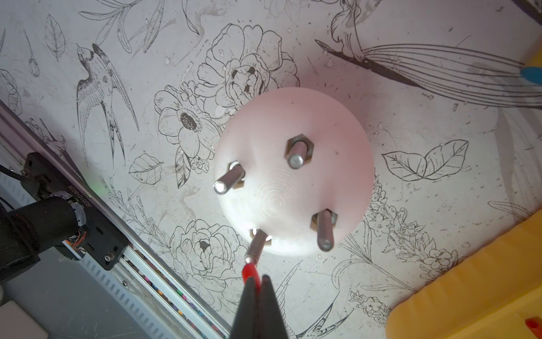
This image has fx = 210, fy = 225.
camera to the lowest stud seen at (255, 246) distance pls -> 11.9 centimeters.
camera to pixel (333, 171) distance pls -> 11.9 centimeters.
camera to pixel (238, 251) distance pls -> 27.8 centimeters.
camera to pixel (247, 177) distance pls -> 12.2 centimeters.
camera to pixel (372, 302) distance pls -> 25.7 centimeters.
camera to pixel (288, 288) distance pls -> 27.5 centimeters.
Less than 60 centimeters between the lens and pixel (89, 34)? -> Yes.
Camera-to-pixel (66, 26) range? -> 24.7 centimeters.
